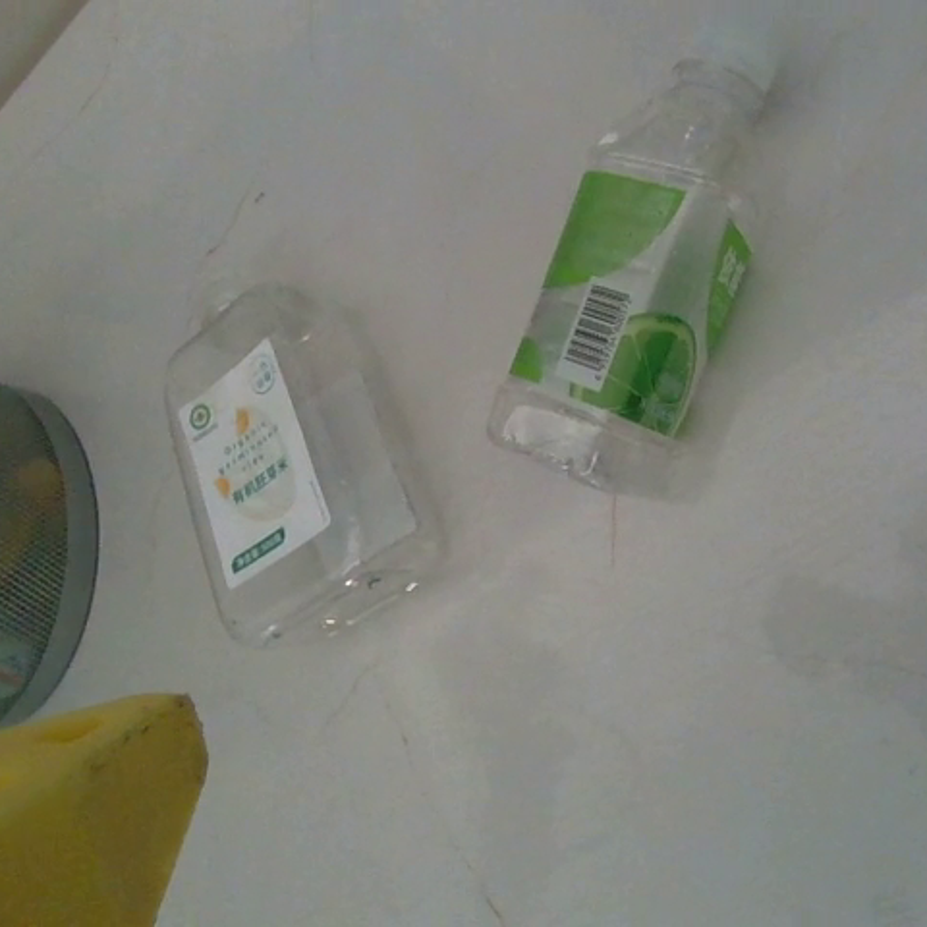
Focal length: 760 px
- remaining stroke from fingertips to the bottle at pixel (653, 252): 169 mm
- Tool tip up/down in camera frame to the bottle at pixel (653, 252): up
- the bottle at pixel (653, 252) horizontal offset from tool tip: right 24 mm
